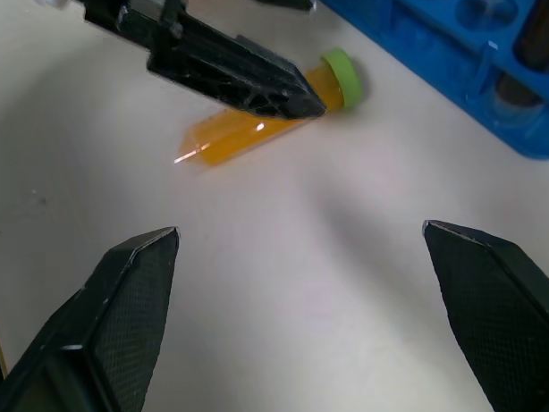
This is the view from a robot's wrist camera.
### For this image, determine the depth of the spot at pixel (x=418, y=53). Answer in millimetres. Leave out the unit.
223

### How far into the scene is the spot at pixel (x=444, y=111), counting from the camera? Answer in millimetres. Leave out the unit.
210

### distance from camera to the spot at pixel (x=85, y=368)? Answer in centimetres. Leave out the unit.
5.4

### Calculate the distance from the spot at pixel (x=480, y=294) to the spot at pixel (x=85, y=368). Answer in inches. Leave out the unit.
3.0

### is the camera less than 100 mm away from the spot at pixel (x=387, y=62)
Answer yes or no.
No.

